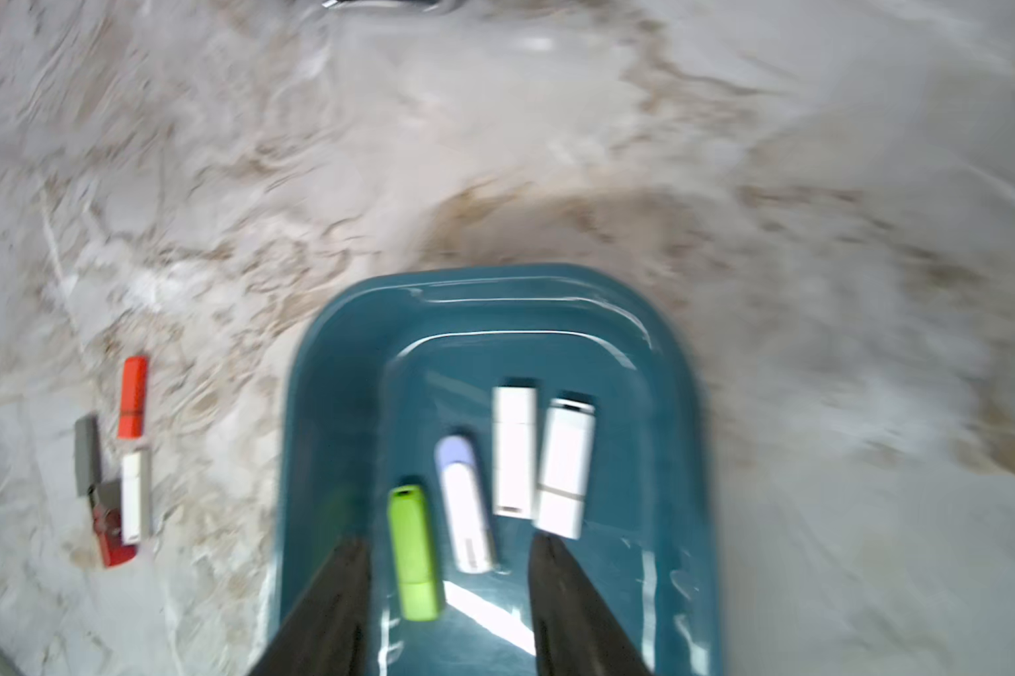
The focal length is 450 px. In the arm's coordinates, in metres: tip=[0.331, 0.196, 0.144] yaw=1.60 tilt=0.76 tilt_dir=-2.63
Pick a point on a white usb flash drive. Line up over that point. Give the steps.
White usb flash drive: pixel (568, 421)
Going straight down, the gripper lands at: (558, 474)
Gap right in the image: about 0.006 m
Gap up in the image: about 0.022 m
Image right, in the arm's axes = (cos(yaw), sin(yaw)) = (cos(1.60), sin(1.60)) = (-0.029, 1.000)
Image up, in the arm's axes = (-sin(yaw), cos(yaw)) = (-1.000, -0.029)
Move = gap right * image right + gap up * image up = 0.006 * (-0.029, 1.000) + 0.022 * (-1.000, -0.029) = (-0.022, 0.005) m
Goal = tip + move = (0.331, 0.196) + (-0.022, 0.005) = (0.309, 0.201) m
Distance to move = sqrt((-0.022)^2 + 0.005^2) = 0.023 m
Lined up to begin with (within 0.02 m)? 0.023 >= 0.02, so no
